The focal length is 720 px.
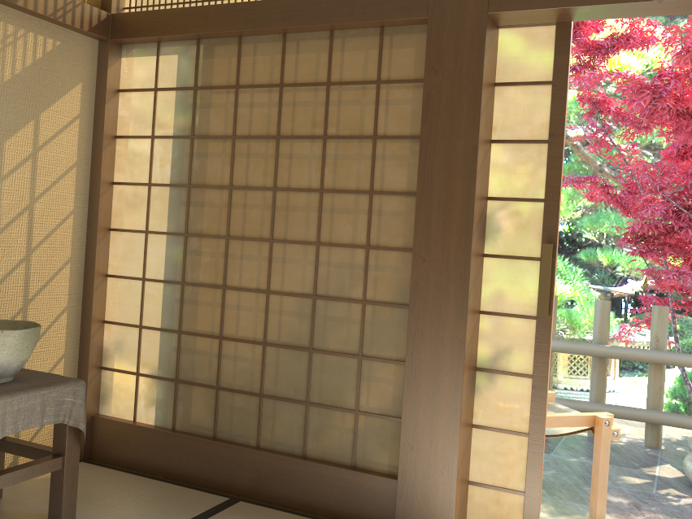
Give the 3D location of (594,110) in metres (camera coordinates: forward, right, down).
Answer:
(6.15, 2.15, -1.29)

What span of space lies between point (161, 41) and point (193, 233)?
103 cm

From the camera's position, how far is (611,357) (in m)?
5.26

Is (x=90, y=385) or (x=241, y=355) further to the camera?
(x=90, y=385)

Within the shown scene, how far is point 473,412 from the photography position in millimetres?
3168

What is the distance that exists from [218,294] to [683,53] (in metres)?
3.36

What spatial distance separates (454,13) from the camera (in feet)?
9.83

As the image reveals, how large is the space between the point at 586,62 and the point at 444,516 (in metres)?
4.36

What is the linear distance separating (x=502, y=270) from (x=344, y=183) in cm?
82

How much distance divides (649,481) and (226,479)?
2609 millimetres

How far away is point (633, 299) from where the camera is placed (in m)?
8.57

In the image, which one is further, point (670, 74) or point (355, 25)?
point (670, 74)

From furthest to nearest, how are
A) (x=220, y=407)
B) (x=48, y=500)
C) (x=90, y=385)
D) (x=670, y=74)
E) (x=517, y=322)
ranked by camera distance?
(x=670, y=74) → (x=90, y=385) → (x=220, y=407) → (x=48, y=500) → (x=517, y=322)

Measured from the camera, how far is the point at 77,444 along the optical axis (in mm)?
3070

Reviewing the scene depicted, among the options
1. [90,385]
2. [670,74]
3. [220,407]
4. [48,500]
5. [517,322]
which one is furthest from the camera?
[670,74]

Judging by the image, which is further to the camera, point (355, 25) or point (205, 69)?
point (205, 69)

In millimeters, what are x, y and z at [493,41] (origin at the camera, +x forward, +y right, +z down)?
(3045, 629, -933)

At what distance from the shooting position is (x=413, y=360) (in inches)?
121

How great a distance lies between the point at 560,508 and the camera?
3860mm

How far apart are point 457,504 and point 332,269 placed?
1156 millimetres

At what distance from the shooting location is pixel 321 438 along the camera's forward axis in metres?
3.37

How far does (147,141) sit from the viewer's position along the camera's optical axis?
3827 mm

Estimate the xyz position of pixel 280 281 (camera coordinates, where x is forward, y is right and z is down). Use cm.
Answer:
(347, -31, 10)
